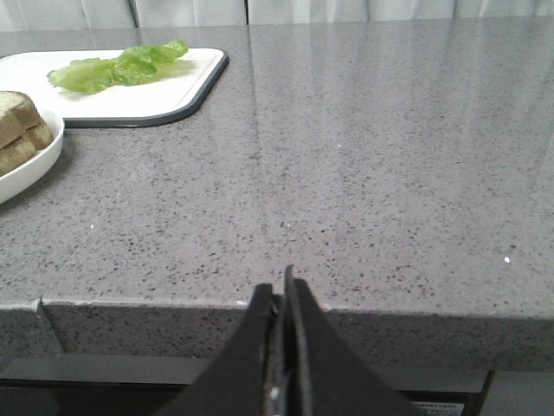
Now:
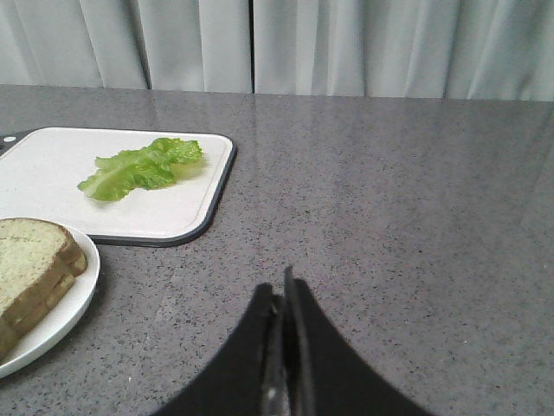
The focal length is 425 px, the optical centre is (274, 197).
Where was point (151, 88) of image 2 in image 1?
[138, 27]
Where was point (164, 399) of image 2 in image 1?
[135, 241]
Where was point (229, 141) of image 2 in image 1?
[220, 51]
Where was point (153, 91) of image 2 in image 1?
[141, 28]
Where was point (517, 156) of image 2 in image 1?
[541, 50]
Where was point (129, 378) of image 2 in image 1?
[91, 225]
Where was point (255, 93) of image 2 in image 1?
[249, 24]
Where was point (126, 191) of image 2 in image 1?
[103, 87]
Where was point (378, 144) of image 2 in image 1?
[386, 49]
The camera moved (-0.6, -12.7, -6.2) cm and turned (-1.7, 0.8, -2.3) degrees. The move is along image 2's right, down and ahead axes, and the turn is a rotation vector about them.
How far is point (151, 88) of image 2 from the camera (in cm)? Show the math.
In image 1: (138, 27)
Lens distortion: small
Without the rotation = (138, 27) rotated by (1.7, -0.8, 2.3) degrees = (137, 6)
Disparity in y = 6 − 88 = -82 px
Pixels from centre = 6 − 197 = -191 px
Depth = (focal length × move down − pixels from centre × move ahead) ÷ disparity = (425 × (-12.7) − (-191) × (-6.2)) ÷ (-82) = (-5397.5 − 1184.2) ÷ (-82) = -6581.7 ÷ (-82) = 80.3 cm
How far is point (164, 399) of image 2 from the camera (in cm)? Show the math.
In image 1: (135, 241)
Lens distortion: small
Without the rotation = (135, 241) rotated by (1.7, -0.8, 2.3) degrees = (127, 223)
Disparity in y = 223 − 399 = -176 px
Pixels from centre = 223 − 197 = 26 px
Depth = (focal length × move down − pixels from centre × move ahead) ÷ disparity = (425 × (-12.7) − 26 × (-6.2)) ÷ (-176) = (-5397.5 − (-161.2)) ÷ (-176) = -5236.3 ÷ (-176) = 29.8 cm
